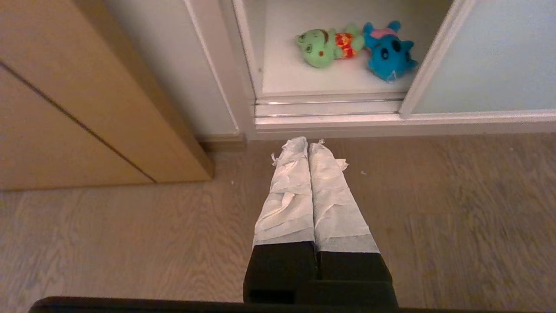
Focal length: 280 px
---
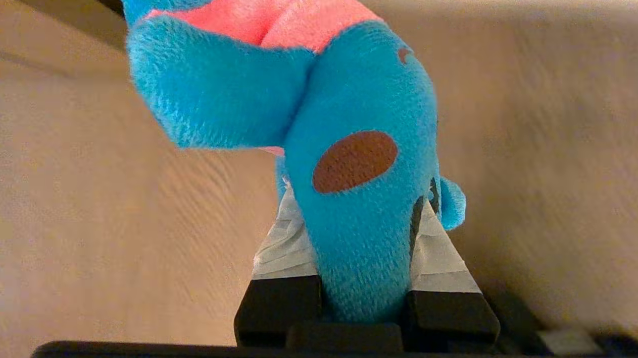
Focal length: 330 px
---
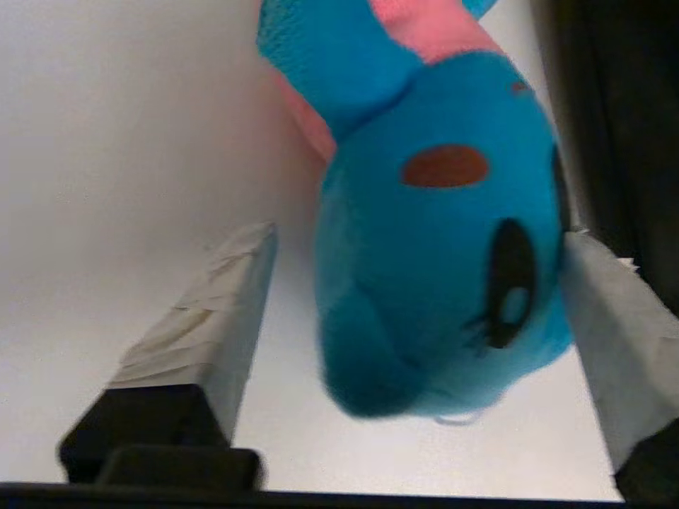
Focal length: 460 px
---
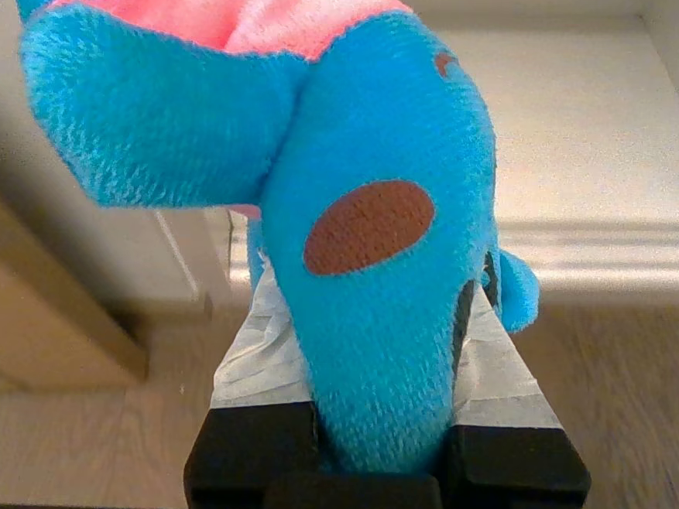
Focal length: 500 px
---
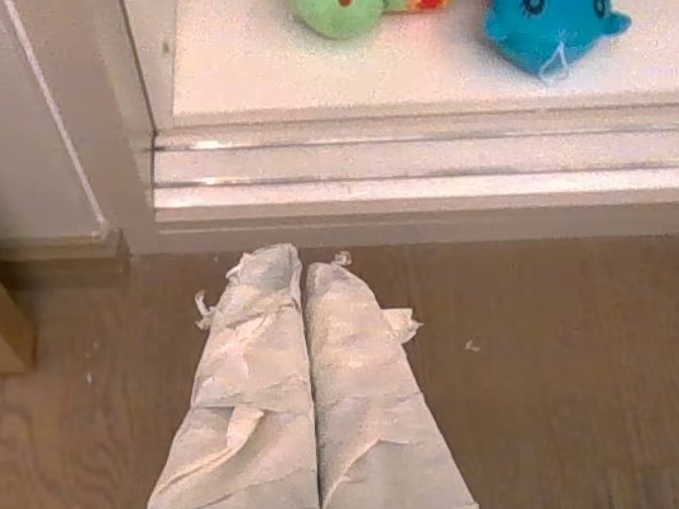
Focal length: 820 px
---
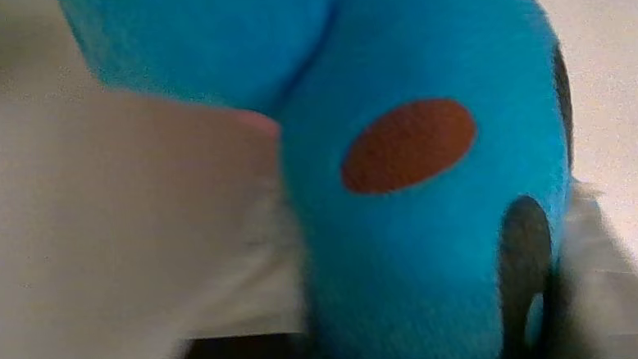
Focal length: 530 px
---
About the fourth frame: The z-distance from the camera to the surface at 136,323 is 76.3 cm.
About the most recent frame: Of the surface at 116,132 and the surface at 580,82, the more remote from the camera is the surface at 580,82.
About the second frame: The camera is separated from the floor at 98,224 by 61.0 cm.
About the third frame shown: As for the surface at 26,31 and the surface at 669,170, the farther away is the surface at 669,170.
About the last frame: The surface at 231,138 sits 20.9 cm from the camera.
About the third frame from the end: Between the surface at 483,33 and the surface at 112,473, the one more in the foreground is the surface at 112,473.
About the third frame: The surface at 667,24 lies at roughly 23.8 cm from the camera.
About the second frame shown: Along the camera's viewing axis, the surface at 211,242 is 62.3 cm out.
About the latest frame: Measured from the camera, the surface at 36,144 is 18.8 cm away.
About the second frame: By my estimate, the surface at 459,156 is 63.1 cm from the camera.
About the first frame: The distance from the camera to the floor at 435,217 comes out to 71.7 cm.
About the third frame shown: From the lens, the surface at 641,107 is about 24.7 cm away.
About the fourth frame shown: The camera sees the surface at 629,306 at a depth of 84.4 cm.
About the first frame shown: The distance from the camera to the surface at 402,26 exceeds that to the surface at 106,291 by 18.7 cm.
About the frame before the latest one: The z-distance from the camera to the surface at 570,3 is 79.4 cm.
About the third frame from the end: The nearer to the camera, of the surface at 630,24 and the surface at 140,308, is the surface at 140,308.
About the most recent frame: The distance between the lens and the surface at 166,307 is 18.7 cm.
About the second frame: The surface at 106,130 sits 59.0 cm from the camera.
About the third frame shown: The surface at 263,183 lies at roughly 18.9 cm from the camera.
